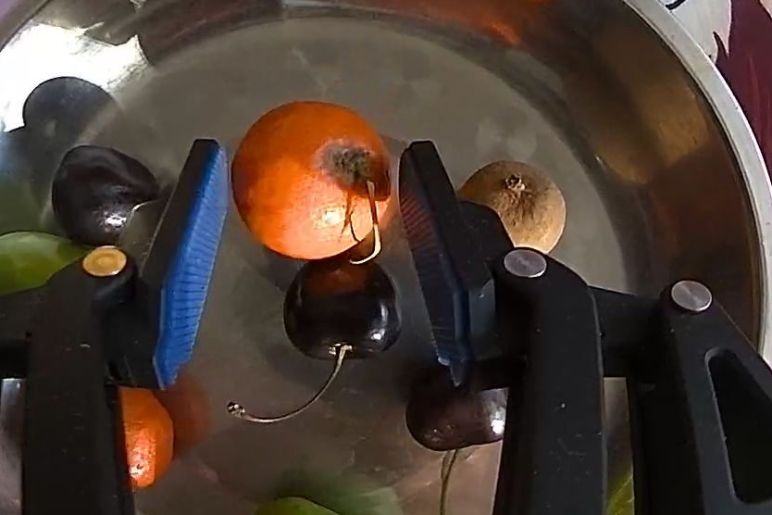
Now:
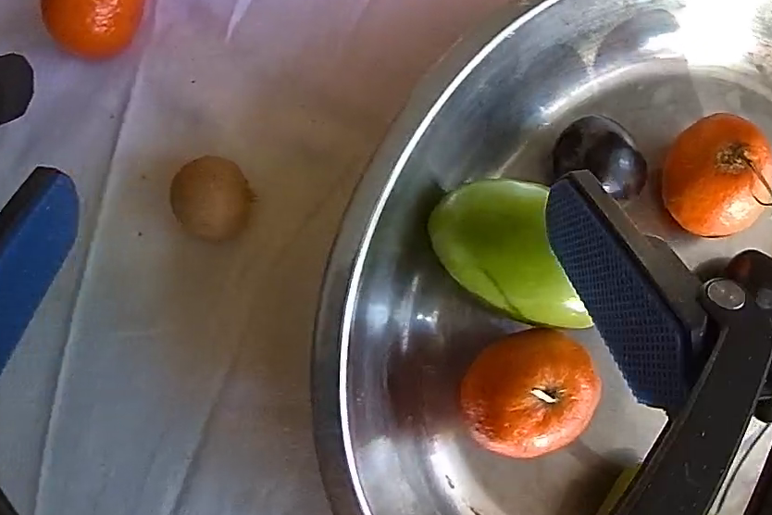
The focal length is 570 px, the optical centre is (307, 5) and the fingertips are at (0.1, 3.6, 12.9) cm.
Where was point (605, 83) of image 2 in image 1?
[130, 96]
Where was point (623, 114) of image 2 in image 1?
[163, 122]
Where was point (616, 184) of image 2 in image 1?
[105, 221]
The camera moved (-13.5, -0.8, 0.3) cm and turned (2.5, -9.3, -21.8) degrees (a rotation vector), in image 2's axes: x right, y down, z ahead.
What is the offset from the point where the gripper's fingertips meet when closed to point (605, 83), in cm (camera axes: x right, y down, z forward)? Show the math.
Match in image 1: (130, 96)
Lens distortion: too large to triangulate
Depth by eye ≈ 16.8 cm
Right of the camera ≈ 9.8 cm
Down from the camera ≈ 2.6 cm
Offset = (right, down, depth) - fingertips = (9.8, 2.6, 16.8) - (0.1, 3.6, 12.9) = (9.7, -1.0, 3.9) cm
Between the fingers? no
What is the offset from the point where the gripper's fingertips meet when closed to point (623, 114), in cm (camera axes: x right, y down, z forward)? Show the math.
Match in image 1: (163, 122)
Lens distortion: too large to triangulate
Depth by eye ≈ 16.5 cm
Right of the camera ≈ 10.4 cm
Down from the camera ≈ 3.6 cm
Offset = (right, down, depth) - fingertips = (10.4, 3.6, 16.5) - (0.1, 3.6, 12.9) = (10.3, 0.0, 3.6) cm
Between the fingers? no
